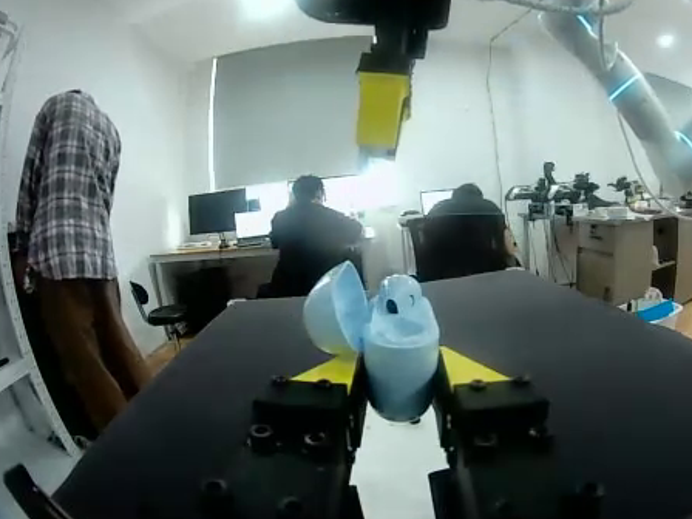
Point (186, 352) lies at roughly 1.5 feet from the camera.
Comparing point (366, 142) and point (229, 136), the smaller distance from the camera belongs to point (366, 142).
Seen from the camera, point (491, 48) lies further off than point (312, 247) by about 1.7 feet.
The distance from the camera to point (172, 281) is 8.0 feet.
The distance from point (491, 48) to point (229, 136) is 8.4 feet.
